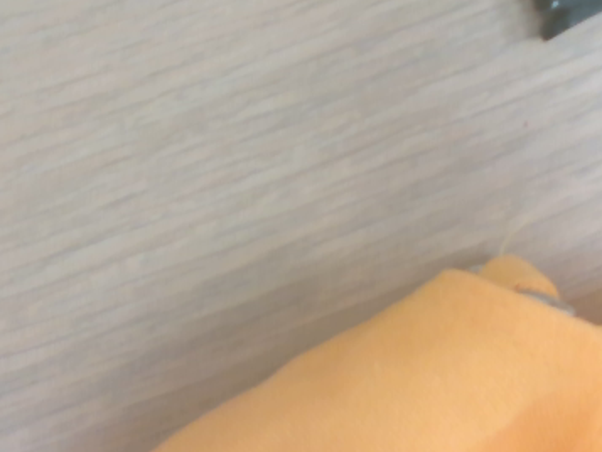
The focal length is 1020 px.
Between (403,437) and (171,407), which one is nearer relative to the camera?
(403,437)

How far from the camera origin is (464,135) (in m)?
0.204

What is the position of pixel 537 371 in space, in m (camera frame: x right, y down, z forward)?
(0.040, 0.025, 0.178)

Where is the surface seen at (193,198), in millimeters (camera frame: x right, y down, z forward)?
(-21, -6, 202)

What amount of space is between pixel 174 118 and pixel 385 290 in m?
0.055

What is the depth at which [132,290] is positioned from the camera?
0.667 ft

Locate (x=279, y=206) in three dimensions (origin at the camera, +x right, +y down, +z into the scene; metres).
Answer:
(-0.004, -0.004, 0.203)

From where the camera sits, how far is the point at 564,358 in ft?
0.589

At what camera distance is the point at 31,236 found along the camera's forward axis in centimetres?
20.0

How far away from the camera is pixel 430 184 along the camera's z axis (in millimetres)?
205

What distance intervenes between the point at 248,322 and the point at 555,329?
6.0 centimetres

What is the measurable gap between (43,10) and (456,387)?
4.10 inches

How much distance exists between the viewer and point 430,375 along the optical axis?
0.569 feet

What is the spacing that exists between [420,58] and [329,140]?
0.077 ft

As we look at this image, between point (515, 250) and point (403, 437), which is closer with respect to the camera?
point (403, 437)

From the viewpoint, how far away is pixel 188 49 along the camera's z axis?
0.650ft

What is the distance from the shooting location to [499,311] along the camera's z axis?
0.584ft

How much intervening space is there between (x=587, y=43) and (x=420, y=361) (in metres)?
0.074

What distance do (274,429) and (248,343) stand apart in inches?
1.43

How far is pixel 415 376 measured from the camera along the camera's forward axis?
0.569 feet
